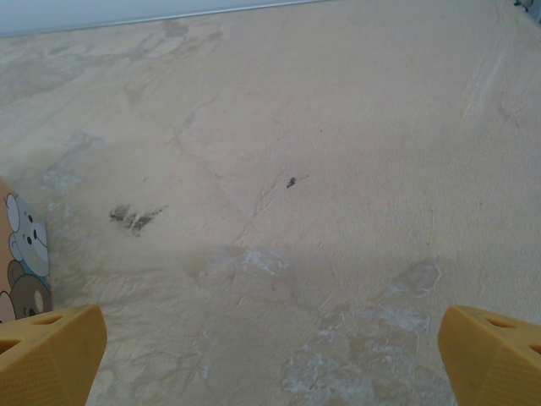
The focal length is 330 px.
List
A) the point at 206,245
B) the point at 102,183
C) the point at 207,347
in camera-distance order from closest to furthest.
the point at 207,347 → the point at 206,245 → the point at 102,183

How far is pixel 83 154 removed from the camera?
0.238m

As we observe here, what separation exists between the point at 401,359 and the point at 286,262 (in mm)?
68

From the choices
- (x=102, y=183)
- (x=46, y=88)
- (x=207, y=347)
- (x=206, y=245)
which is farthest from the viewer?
(x=46, y=88)

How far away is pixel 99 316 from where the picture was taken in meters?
0.093

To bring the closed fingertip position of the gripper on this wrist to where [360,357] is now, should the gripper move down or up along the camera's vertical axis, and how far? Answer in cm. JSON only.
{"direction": "down", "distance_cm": 3.1}

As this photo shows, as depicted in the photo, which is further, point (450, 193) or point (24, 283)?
point (450, 193)

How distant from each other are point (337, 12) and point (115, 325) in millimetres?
340

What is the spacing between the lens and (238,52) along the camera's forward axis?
11.96 inches

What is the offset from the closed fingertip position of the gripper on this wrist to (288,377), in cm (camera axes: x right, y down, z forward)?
(0.6, 3.8, 4.4)

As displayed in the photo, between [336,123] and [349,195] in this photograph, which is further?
[336,123]

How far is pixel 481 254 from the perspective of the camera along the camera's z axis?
163mm

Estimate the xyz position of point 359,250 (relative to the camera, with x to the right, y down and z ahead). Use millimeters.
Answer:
(45, 25, 171)

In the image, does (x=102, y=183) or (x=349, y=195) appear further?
(x=102, y=183)

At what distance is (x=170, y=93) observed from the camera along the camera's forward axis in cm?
27.4

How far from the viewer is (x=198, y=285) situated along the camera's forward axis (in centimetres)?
16.7

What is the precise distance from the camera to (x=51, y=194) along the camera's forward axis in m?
0.217

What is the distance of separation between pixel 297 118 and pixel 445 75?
0.406 feet

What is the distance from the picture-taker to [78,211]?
0.205 metres

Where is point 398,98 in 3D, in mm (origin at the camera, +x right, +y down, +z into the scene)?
(93, -76, 243)

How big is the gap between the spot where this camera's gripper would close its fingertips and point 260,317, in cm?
6.4

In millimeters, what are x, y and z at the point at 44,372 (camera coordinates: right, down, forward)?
(-50, 38, 72)

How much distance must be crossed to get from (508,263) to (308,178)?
0.366 ft

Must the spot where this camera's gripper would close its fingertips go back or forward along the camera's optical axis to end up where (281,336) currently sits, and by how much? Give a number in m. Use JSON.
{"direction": "forward", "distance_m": 0.055}

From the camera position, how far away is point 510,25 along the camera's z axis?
289mm

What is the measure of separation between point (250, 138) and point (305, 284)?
4.48 inches

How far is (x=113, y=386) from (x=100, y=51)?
31.8cm
